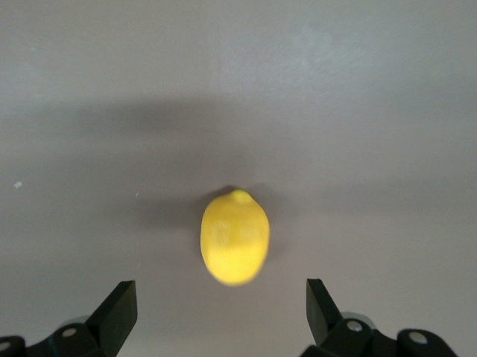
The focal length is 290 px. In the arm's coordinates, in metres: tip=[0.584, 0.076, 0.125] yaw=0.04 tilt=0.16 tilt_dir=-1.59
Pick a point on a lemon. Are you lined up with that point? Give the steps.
Lemon: at (235, 227)
Going straight down, the gripper lands at: (227, 224)
Offset right in the image ≈ 0.008 m
Offset up in the image ≈ -0.002 m
Image right, in the arm's axes = (cos(yaw), sin(yaw)) = (cos(0.04), sin(0.04)) = (0.999, 0.040)
Image up, in the arm's axes = (-sin(yaw), cos(yaw)) = (-0.040, 0.999)
Move = offset right × image right + offset up × image up = 0.008 × (0.999, 0.040) + (-0.002) × (-0.040, 0.999) = (0.008, -0.002) m
New position = tip + move = (0.584, 0.076) + (0.008, -0.002) = (0.592, 0.074) m
Length of the move = √(0.008² + (-0.002)²) = 0.008 m
Lined up (within 0.02 m)? 0.008 < 0.02, so yes
